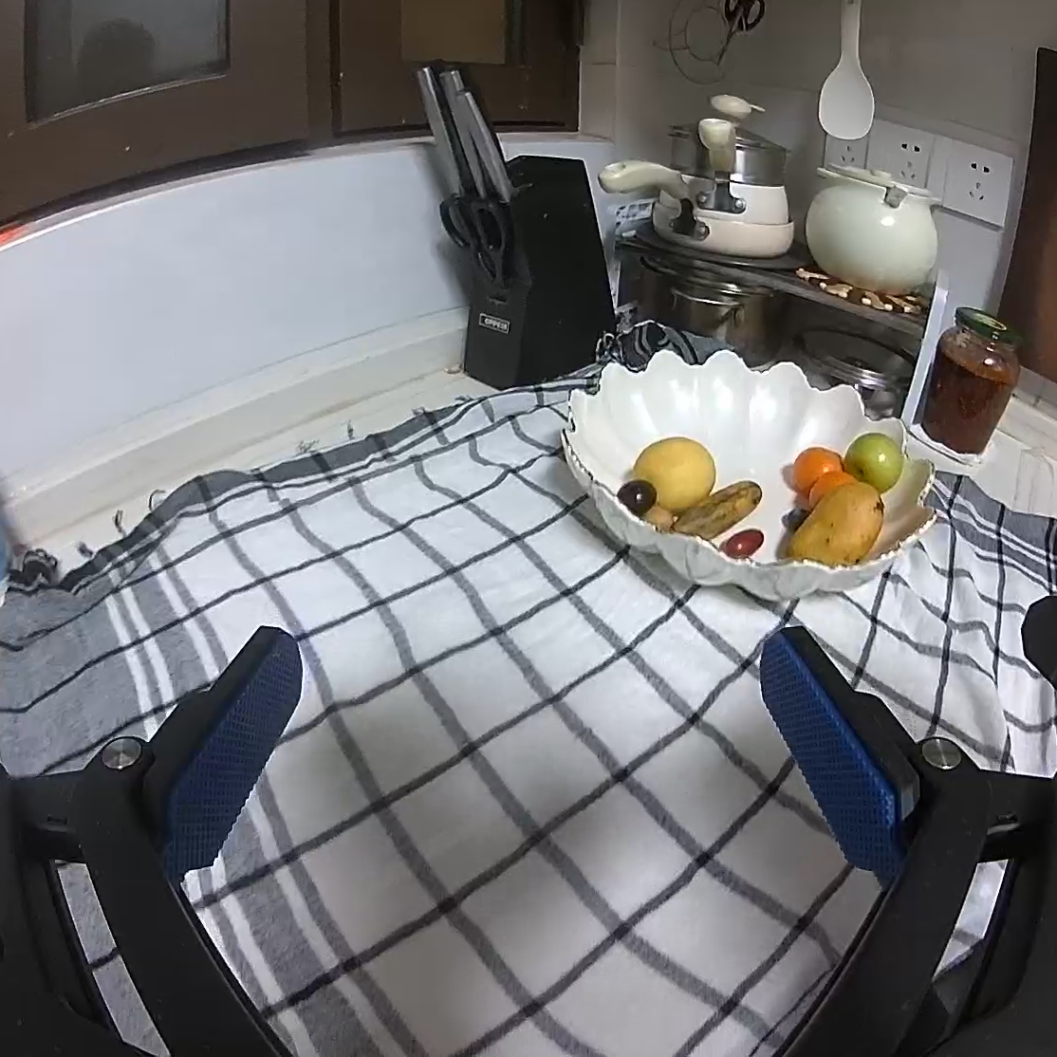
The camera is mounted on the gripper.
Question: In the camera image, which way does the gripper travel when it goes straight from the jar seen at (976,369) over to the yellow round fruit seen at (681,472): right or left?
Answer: Left

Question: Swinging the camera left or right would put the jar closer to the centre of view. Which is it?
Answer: Right

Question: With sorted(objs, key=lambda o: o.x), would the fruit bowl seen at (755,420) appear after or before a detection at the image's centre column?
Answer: After

